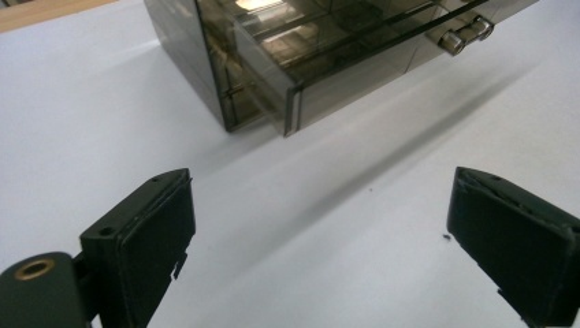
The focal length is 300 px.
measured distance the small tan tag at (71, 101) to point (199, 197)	not in frame
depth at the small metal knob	156 mm
